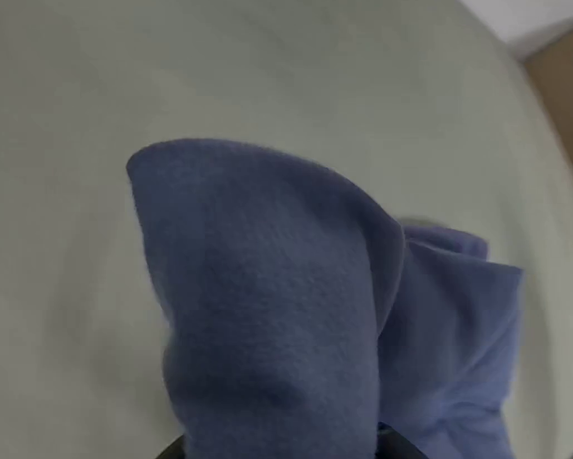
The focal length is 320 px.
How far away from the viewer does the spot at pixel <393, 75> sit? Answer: 0.28 m
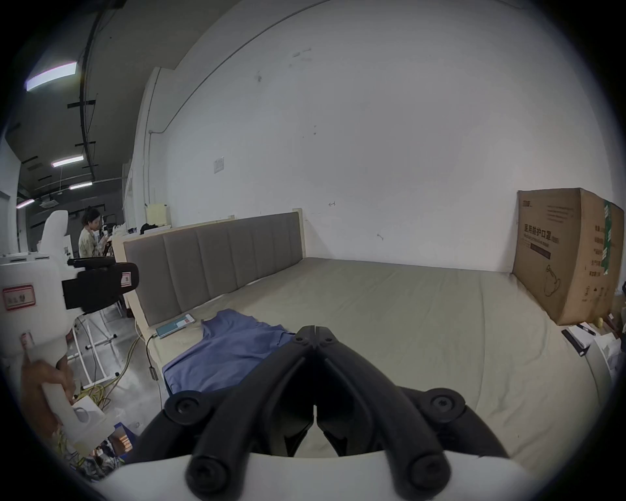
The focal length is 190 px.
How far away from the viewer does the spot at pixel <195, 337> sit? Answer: 0.49 m
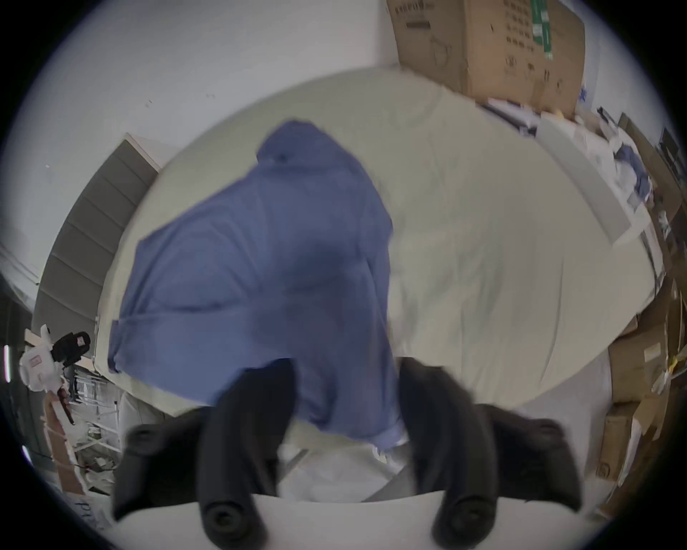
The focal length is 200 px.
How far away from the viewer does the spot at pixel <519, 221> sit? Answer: 0.18 m
